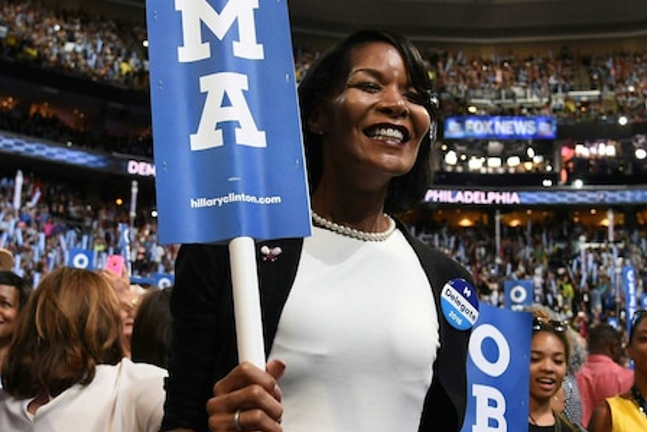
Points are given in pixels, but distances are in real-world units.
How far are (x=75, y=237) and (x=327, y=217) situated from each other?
21534 millimetres

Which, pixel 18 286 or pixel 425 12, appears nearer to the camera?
pixel 18 286

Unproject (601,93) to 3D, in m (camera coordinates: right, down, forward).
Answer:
(10.24, -4.52, 34.07)

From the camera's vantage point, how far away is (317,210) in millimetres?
1643

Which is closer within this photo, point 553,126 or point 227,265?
point 227,265

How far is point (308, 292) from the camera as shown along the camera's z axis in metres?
1.44

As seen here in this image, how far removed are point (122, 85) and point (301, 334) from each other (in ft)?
93.8

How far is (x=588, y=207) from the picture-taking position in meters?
33.0

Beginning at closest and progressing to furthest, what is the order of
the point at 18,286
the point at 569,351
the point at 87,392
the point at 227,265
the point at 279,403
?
the point at 279,403
the point at 227,265
the point at 87,392
the point at 18,286
the point at 569,351

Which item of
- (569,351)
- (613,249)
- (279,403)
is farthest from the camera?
(613,249)

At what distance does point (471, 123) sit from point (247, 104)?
32.3m

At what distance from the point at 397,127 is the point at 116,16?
32.2 m

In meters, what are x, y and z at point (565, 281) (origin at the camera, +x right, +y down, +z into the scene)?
(7.26, 1.95, 27.76)

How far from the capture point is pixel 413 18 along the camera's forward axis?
35627mm

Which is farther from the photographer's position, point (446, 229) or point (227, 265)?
point (446, 229)

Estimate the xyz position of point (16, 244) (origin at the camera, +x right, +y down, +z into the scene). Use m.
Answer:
(-6.82, 0.64, 20.65)

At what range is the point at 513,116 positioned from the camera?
1305 inches

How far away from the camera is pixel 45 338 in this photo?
108 inches

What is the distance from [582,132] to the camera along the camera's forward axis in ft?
110

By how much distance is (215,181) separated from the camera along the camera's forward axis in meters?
1.29

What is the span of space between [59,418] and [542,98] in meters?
33.0

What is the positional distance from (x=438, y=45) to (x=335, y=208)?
3569 centimetres

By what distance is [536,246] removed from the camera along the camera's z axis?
31.7 m
